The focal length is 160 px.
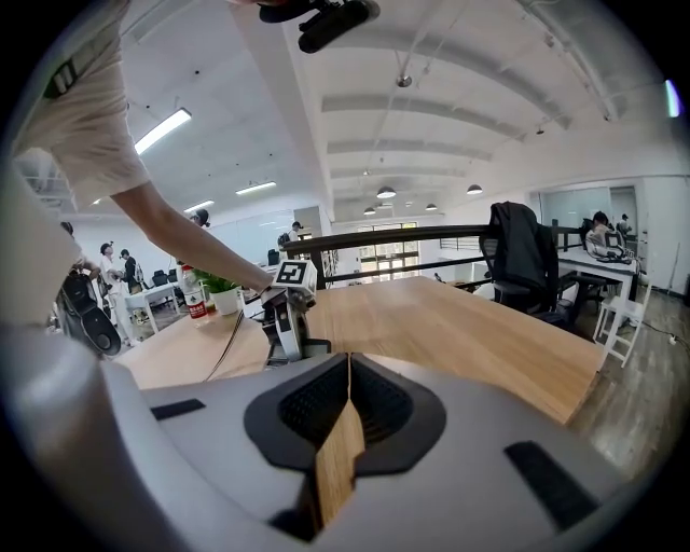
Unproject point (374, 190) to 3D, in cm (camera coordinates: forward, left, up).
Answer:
(661.6, -118.5, 371.4)

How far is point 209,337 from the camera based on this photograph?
1.310 feet

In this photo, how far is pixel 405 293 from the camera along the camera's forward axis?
0.62 metres

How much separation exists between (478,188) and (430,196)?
317.7 cm

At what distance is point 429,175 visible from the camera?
514.6 centimetres

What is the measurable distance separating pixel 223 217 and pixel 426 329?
23.569 feet

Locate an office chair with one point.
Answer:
(524, 257)

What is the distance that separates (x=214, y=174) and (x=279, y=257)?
341.3 cm

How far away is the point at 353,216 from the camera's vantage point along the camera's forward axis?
7.47 meters

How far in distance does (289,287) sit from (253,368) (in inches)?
7.57

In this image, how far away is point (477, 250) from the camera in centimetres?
534.8

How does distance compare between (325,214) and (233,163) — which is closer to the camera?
(233,163)

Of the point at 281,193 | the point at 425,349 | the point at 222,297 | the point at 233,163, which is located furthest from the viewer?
the point at 281,193

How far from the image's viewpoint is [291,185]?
4943mm

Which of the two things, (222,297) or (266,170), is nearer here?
(222,297)

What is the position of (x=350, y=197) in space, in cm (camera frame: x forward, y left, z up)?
(679.6, -15.1, 341.4)

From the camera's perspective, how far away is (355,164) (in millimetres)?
4678

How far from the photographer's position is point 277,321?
26.2cm
